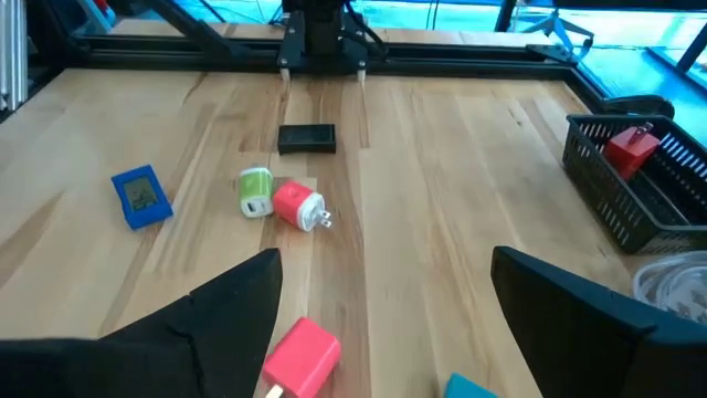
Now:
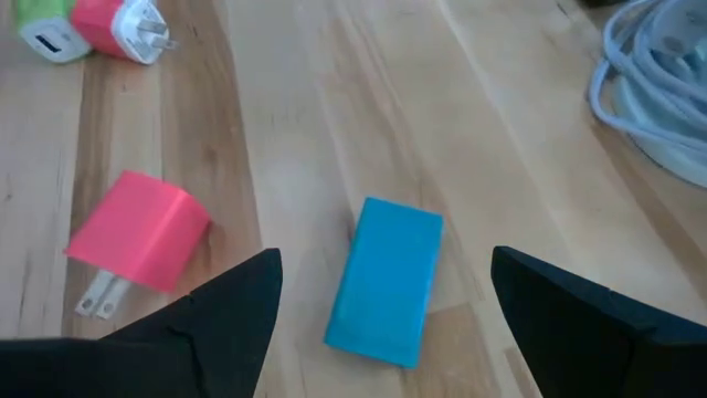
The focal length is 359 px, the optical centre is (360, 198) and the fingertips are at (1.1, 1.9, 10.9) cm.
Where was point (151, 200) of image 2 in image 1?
[316, 342]
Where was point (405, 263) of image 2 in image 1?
out of view
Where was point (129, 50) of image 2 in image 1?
[301, 222]
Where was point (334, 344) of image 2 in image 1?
out of view
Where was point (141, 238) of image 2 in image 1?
[309, 369]
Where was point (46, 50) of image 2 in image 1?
[247, 210]
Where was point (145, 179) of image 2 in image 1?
[314, 325]
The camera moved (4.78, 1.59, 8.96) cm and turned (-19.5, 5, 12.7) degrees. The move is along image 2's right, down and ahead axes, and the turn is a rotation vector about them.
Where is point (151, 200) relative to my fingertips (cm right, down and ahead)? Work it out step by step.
Match in image 1: (316, 342)
Lens distortion: small
With the camera's turn undone = (316, 342) rotated by (19.5, -5, -12.7) degrees = (306, 223)
Disparity in x = 306 − 151 = 155 px
Pixels from centre = 306 − 360 = -54 px
Depth = (focal length × move right − pixels from centre × move ahead) / disparity = (359 × 4.78 − (-54) × 8.96) / 155 = (1716.02 − (-483.84)) / 155 = 2199.86 / 155 = 14.2 cm
Right of the camera = (x − centre x) × depth / focal length = (151 − 360) × 14.2 / 359 = -8.3 cm
Down from the camera = (y − centre y) × depth / focal length = (200 − 198) × 14.2 / 359 = 0.1 cm
From the fingertips = (right, down, depth) − fingertips = (-8.3, 0.1, 14.2) − (1.1, 1.9, 10.9) = (-9.4, -1.8, 3.3) cm
Between the fingers? no
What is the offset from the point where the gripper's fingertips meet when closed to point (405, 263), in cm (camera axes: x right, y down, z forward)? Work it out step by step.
Match in image 1: out of view, so can't triangulate
Depth by eye ≈ 13.9 cm
Right of the camera = (x − centre x) × depth / focal length = (405 − 360) × 13.9 / 359 = 1.7 cm
Down from the camera = (y − centre y) × depth / focal length = (263 − 198) × 13.9 / 359 = 2.5 cm
From the fingertips = (right, down, depth) − fingertips = (1.7, 2.5, 13.9) − (1.1, 1.9, 10.9) = (0.6, 0.6, 3.0) cm
Between the fingers? no
